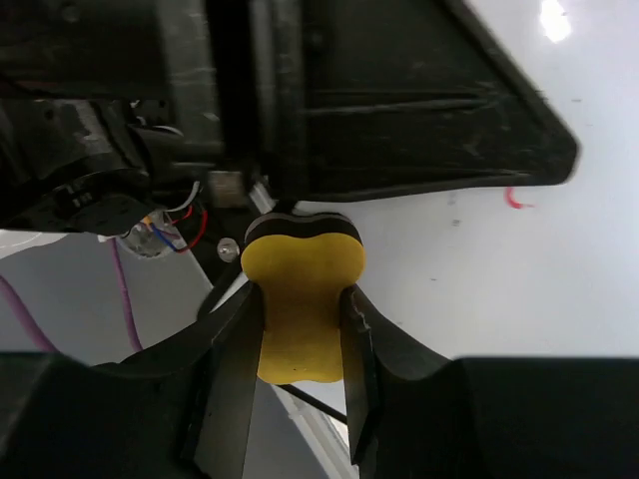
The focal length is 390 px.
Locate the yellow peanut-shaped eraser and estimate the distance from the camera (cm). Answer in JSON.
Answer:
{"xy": [301, 274], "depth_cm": 12.8}

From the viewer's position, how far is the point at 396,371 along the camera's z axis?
2.64 inches

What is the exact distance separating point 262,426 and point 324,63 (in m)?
0.32

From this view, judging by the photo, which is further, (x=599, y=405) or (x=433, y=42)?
(x=433, y=42)

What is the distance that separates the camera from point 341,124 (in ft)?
0.34

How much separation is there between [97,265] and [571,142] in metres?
0.40

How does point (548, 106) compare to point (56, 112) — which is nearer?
point (548, 106)

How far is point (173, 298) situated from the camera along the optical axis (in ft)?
1.15

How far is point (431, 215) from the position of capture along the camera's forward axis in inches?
9.88

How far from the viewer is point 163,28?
77mm

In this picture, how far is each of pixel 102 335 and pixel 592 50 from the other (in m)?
0.46

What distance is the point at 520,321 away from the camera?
0.24 metres

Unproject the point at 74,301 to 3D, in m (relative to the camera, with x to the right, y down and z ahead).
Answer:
(-0.259, 0.060, 0.408)

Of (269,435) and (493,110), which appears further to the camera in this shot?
(269,435)

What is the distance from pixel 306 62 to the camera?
91 mm

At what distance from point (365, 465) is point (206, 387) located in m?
0.04

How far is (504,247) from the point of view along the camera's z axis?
23.7cm

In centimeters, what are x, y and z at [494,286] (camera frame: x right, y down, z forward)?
(10.9, 2.6, 24.3)
